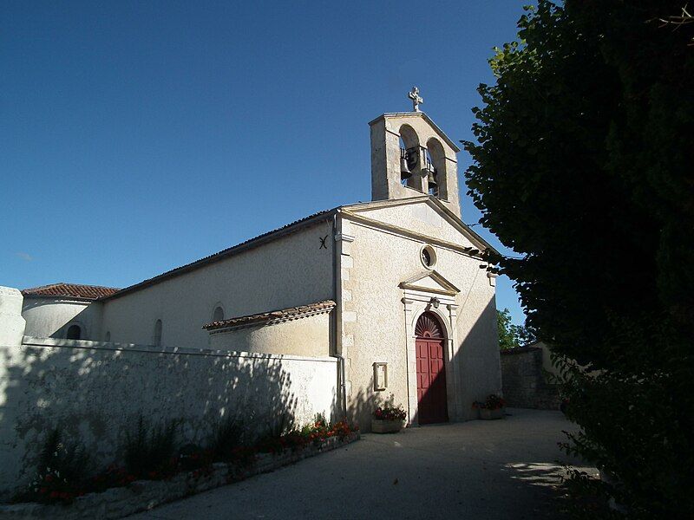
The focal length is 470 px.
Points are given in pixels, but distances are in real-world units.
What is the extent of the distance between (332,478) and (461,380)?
838 cm

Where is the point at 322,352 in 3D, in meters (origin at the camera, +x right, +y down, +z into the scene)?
(-0.59, 2.19, 11.27)

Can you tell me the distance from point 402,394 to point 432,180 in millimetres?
7083

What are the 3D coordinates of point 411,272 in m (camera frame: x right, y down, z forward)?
(1.87, 0.36, 13.75)

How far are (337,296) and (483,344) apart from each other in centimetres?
666

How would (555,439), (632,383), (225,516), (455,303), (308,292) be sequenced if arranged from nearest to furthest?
1. (632,383)
2. (225,516)
3. (555,439)
4. (308,292)
5. (455,303)

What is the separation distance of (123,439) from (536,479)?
19.0 feet

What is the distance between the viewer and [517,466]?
775 centimetres

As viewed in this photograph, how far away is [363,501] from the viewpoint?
596 centimetres

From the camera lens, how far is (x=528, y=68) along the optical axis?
597cm

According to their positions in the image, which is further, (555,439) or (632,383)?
(555,439)

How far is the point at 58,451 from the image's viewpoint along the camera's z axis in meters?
5.56

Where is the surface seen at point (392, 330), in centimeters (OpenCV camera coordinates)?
(122, 189, 1269)

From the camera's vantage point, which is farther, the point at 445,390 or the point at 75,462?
the point at 445,390

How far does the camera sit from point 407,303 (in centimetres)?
1325

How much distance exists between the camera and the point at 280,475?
7402mm

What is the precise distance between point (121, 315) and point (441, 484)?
62.2ft

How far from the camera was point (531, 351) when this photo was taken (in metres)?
18.7

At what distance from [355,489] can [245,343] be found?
17.2 ft

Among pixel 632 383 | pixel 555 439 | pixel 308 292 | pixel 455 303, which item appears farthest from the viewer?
pixel 455 303

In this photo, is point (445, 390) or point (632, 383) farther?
point (445, 390)

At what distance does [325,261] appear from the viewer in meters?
12.2

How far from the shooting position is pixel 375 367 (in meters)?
11.8
